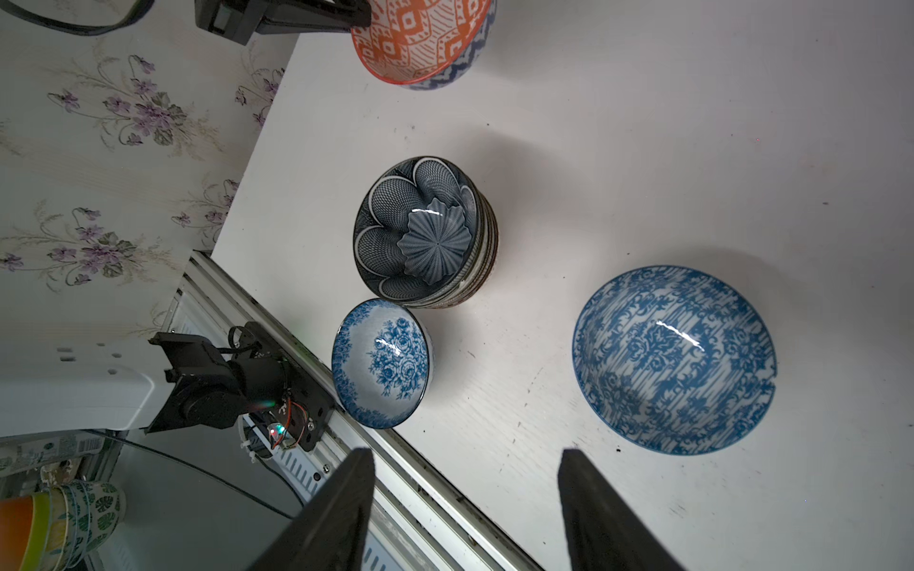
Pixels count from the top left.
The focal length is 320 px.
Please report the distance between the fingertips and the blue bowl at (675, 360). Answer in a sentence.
Measured from the fingertips, the blue bowl at (675, 360) is 22.9 cm away.
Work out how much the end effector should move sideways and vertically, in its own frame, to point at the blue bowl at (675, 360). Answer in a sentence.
To center the blue bowl at (675, 360) on the tool axis, the gripper moves 16.7 cm to the right and 7.4 cm down.
